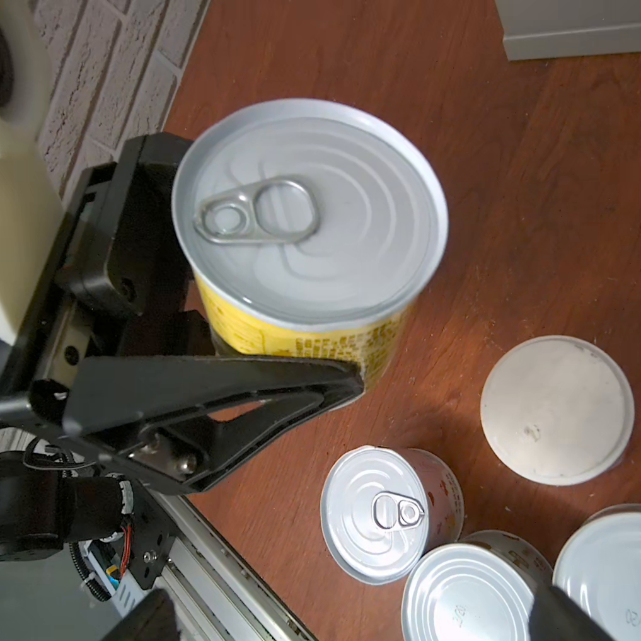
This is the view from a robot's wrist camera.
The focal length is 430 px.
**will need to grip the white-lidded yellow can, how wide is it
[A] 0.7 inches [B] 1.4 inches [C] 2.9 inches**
C

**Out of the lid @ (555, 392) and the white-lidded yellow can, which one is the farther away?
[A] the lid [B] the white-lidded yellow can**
A

